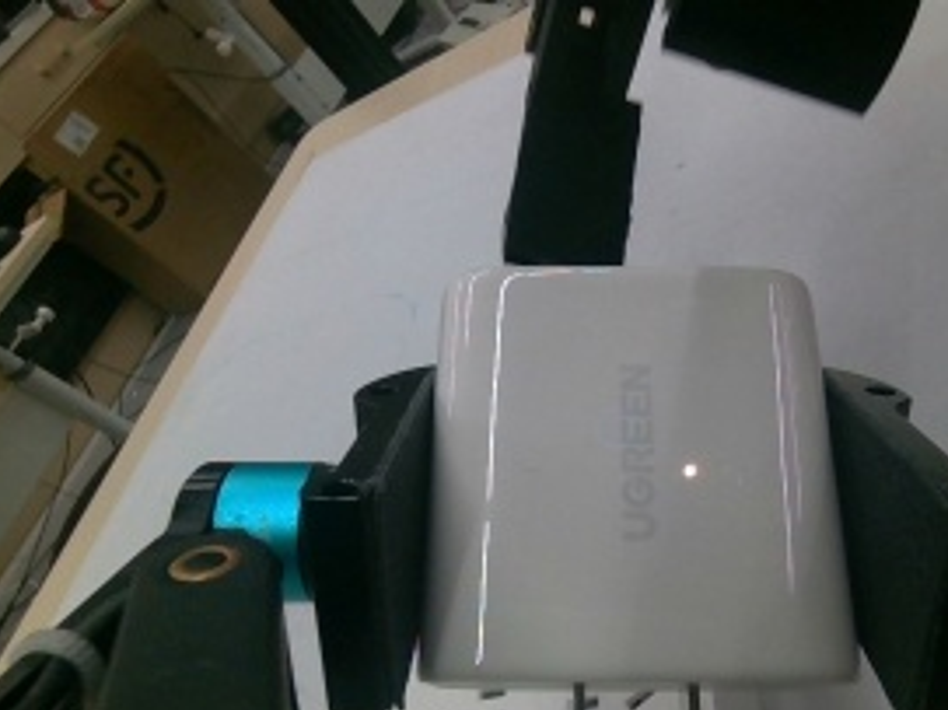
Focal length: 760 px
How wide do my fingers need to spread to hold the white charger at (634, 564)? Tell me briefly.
The span of the white charger at (634, 564) from edge to edge is 4.3 cm.
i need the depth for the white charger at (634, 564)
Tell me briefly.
The white charger at (634, 564) appears at a camera distance of 8.0 cm.
